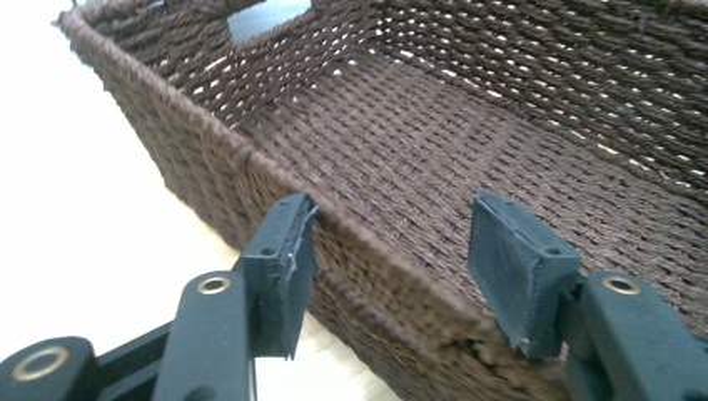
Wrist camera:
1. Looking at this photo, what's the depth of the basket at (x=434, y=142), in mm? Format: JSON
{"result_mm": 289}
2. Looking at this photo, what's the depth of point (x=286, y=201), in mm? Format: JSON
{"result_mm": 96}
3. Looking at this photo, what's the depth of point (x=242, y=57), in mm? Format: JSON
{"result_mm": 277}
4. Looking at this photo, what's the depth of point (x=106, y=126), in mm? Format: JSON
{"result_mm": 311}
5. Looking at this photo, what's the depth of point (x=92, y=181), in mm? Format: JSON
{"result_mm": 269}
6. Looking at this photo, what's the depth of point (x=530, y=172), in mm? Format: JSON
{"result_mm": 263}
